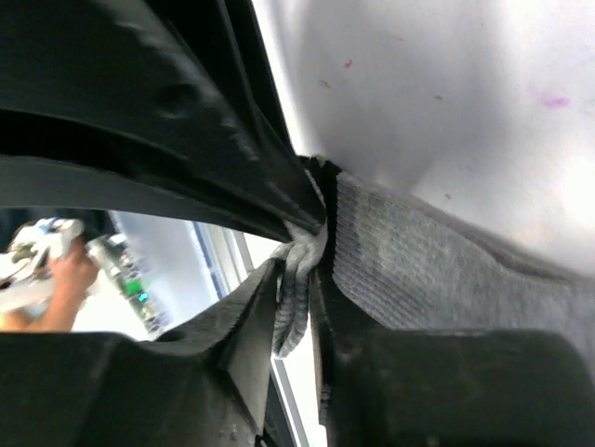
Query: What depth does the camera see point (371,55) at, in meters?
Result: ~0.116 m
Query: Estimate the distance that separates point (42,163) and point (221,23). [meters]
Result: ~0.053 m
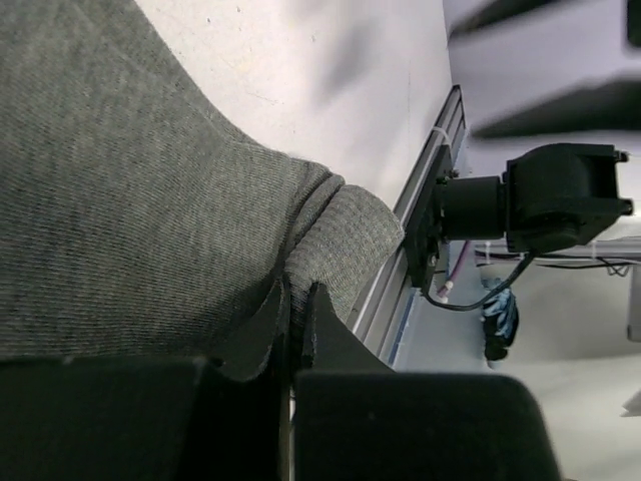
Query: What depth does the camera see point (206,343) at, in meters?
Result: ~0.126 m
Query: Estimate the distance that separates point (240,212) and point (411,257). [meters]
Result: ~0.219 m
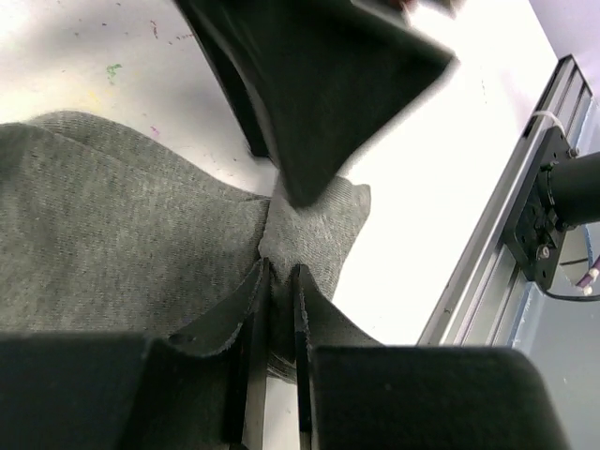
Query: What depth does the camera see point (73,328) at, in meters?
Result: ~0.128 m
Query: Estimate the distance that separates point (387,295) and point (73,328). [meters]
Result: ~0.162 m
